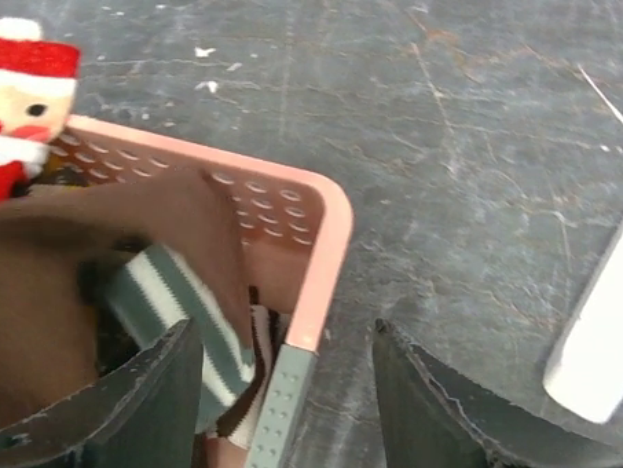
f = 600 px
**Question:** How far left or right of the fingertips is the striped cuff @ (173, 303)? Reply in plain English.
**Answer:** With respect to the gripper tips, the lateral displacement of the striped cuff @ (173, 303) is 4.0 centimetres left.

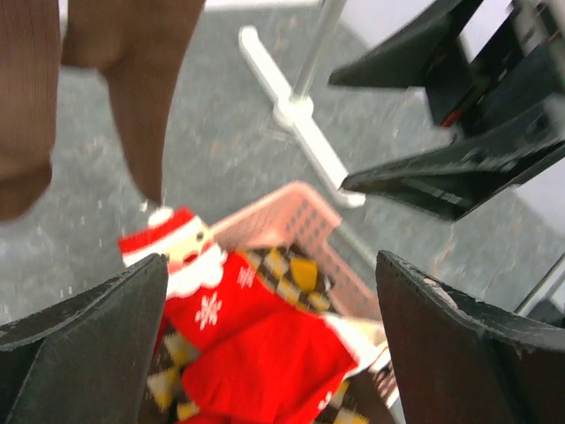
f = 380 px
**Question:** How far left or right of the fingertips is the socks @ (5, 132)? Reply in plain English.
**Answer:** With respect to the gripper tips, the lateral displacement of the socks @ (5, 132) is 14.7 centimetres left.

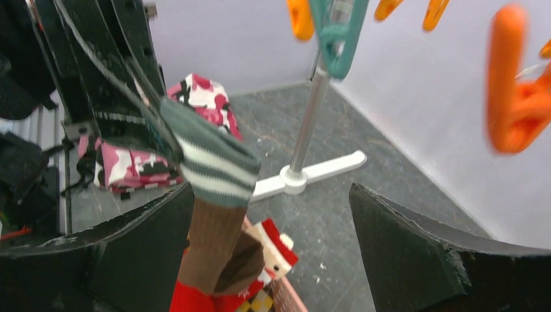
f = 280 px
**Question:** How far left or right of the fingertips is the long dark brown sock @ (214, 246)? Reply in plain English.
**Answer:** With respect to the gripper tips, the lateral displacement of the long dark brown sock @ (214, 246) is 4.5 centimetres left.

